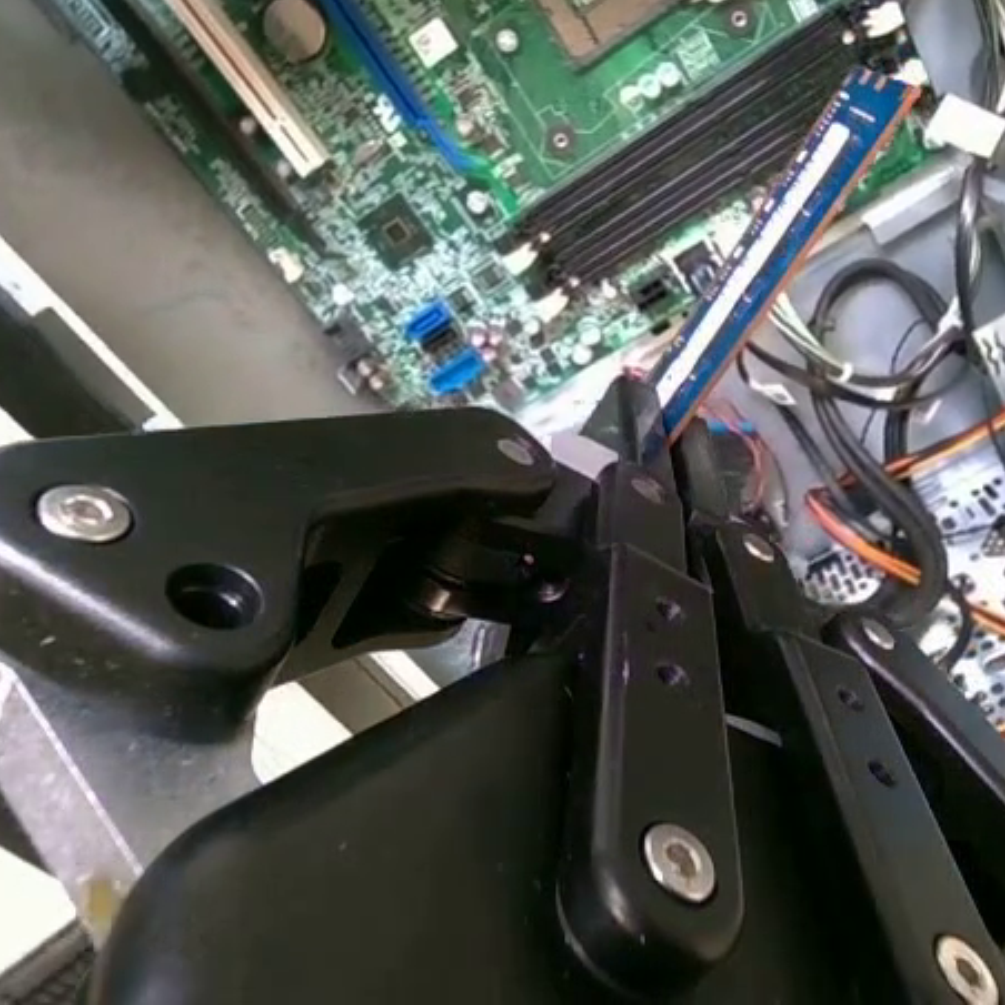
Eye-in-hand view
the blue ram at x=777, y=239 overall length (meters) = 0.064
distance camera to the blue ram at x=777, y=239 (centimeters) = 14.4
